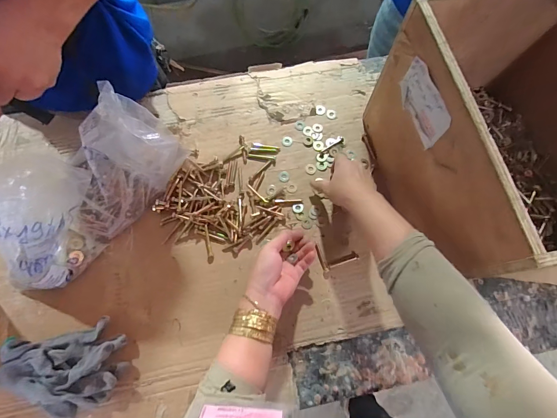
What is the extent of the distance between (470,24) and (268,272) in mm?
418

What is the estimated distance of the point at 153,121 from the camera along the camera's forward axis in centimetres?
48.6

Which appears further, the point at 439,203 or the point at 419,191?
the point at 419,191

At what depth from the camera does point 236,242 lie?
505mm

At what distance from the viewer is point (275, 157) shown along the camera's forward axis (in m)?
0.564

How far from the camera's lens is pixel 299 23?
182.8cm

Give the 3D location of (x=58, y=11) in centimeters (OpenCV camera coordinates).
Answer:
(-23.3, -20.9, 33.1)

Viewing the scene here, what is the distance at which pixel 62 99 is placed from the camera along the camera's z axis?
1.753 feet

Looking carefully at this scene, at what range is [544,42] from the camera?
1.555ft

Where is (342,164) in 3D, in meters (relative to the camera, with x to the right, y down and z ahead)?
(0.097, -0.067, 0.466)

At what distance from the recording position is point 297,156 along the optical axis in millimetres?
565

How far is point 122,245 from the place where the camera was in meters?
0.512

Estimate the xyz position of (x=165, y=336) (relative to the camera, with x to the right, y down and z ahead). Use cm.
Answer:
(-17.0, 19.1, 46.9)

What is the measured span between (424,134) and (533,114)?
0.281 m

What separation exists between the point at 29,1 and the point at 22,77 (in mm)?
74

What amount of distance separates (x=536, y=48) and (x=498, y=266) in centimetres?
40.4

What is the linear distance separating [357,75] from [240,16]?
139.4 centimetres

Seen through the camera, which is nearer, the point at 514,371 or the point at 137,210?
the point at 514,371

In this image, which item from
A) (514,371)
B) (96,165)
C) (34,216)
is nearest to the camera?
(514,371)

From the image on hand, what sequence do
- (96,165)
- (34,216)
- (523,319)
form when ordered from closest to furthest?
(34,216) → (96,165) → (523,319)

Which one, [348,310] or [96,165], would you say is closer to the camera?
[96,165]

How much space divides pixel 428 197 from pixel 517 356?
8.43 inches

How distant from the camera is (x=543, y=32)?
0.466 meters
